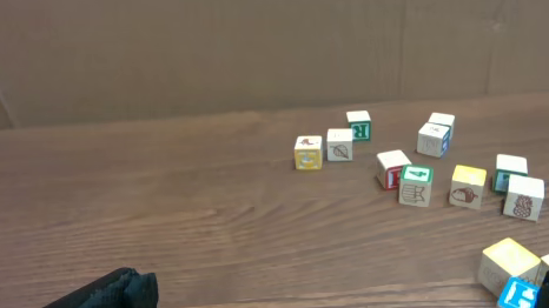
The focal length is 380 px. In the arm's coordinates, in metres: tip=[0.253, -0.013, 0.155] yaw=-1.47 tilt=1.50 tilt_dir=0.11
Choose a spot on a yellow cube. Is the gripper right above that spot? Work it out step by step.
Yellow cube: pixel (509, 260)
Going straight down, the gripper lands: below the image
Error right in the image ~ 0.126 m
Error up in the image ~ 0.140 m
Image right, in the arm's axes = (cos(yaw), sin(yaw)) = (cos(-1.47), sin(-1.47)) = (0.101, -0.995)
Image up, in the arm's axes = (-sin(yaw), cos(yaw)) = (0.995, 0.101)
Move = error right * image right + error up * image up = 0.126 * (0.101, -0.995) + 0.140 * (0.995, 0.101) = (0.152, -0.111) m
Target = tip + move = (0.253, -0.013) + (0.152, -0.111) = (0.405, -0.124) m
Length of the move = sqrt(0.152**2 + (-0.111)**2) = 0.188 m
Lined up (within 0.02 m)? 0.188 >= 0.02, so no
